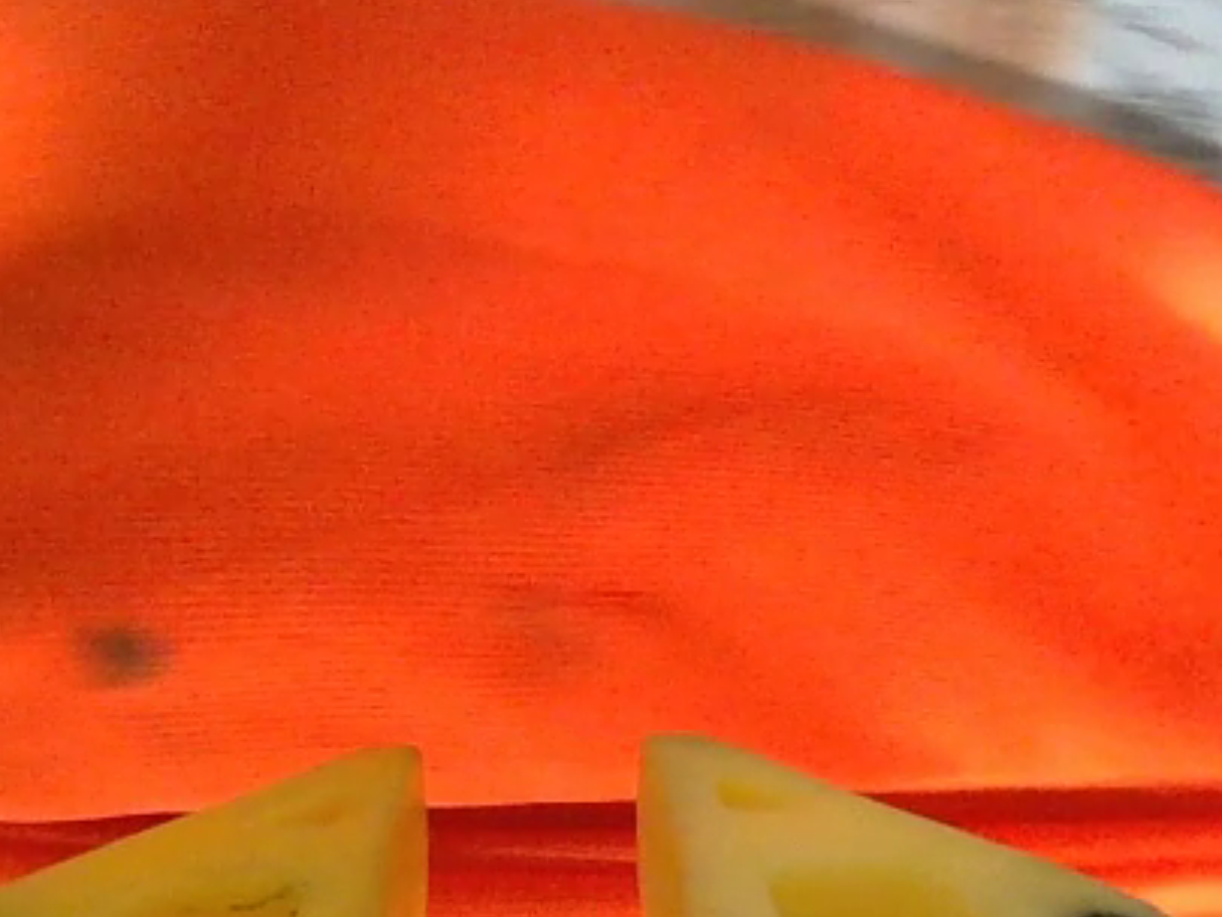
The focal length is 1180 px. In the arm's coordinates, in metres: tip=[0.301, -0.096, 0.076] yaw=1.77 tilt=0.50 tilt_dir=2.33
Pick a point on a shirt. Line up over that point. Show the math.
Shirt: at (439, 339)
Where the gripper would land: (355, 595)
Gap right in the picture ≈ 0.014 m
Gap up in the picture ≈ 0.029 m
Picture right, in the arm's axes = (cos(yaw), sin(yaw)) = (cos(1.77), sin(1.77)) = (-0.198, 0.980)
Picture up, in the arm's axes = (-sin(yaw), cos(yaw)) = (-0.980, -0.198)
Move = gap right * picture right + gap up * picture up = 0.014 * (-0.198, 0.980) + 0.029 * (-0.980, -0.198) = (-0.031, 0.008) m
Goal = tip + move = (0.301, -0.096) + (-0.031, 0.008) = (0.270, -0.088) m
Length of the move = sqrt((-0.031)^2 + 0.008^2) = 0.032 m
Already lined up (within 0.02 m)? 0.032 >= 0.02, so no
